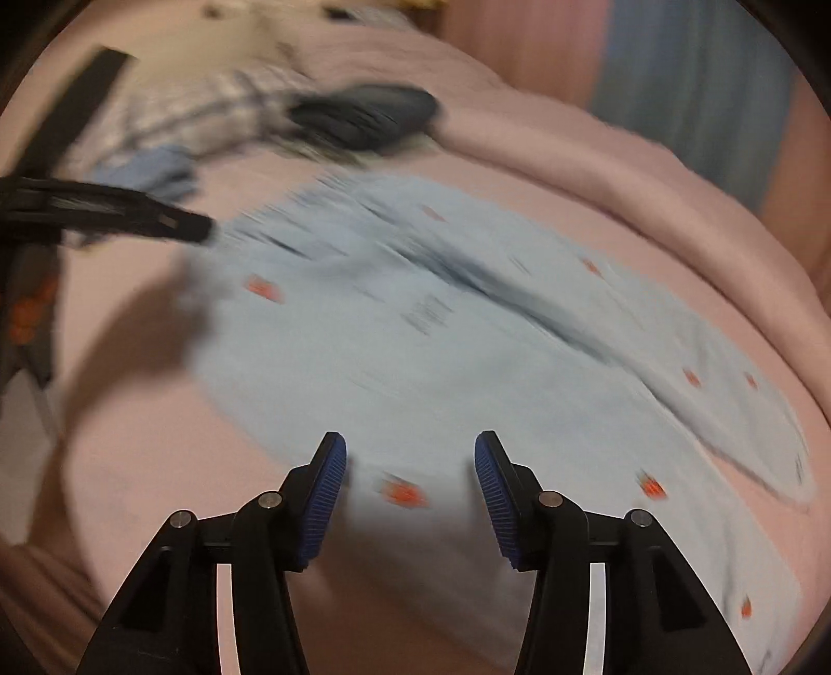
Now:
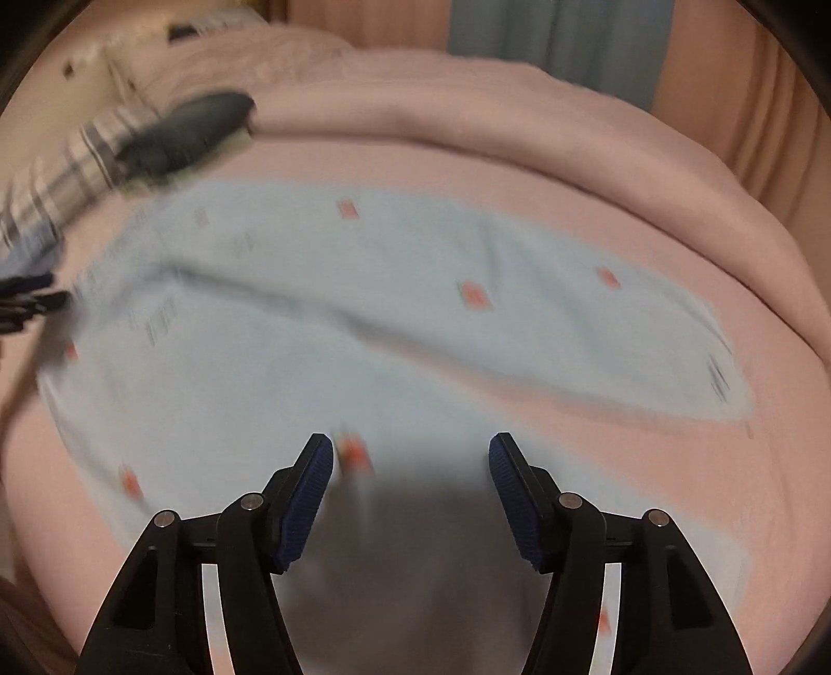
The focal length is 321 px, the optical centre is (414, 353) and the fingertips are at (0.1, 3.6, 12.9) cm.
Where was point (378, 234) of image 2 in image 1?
[625, 302]
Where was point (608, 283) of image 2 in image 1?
[751, 384]
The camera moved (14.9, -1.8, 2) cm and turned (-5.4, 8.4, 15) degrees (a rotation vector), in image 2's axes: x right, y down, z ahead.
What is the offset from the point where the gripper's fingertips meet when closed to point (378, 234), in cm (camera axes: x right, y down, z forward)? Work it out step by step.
Same point in image 1: (625, 302)
Lens distortion: too large to triangulate
Depth by eye ≈ 21.6 cm
Right of the camera ≈ -2.6 cm
Down from the camera ≈ -8.5 cm
From the fingertips = (right, down, depth) - fingertips = (-2.6, -8.5, 21.6) - (0.1, 3.6, 12.9) = (-2.7, -12.1, 8.7) cm
Would closing now pinch that exact spot? no
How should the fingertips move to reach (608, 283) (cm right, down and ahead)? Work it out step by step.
Same point in image 1: (751, 384)
Lens distortion: too large to triangulate
Depth by eye ≈ 19.4 cm
Right of the camera ≈ 13.9 cm
Down from the camera ≈ -5.1 cm
From the fingertips = (right, down, depth) - fingertips = (13.9, -5.1, 19.4) - (0.1, 3.6, 12.9) = (13.8, -8.7, 6.5) cm
Would closing now pinch that exact spot? no
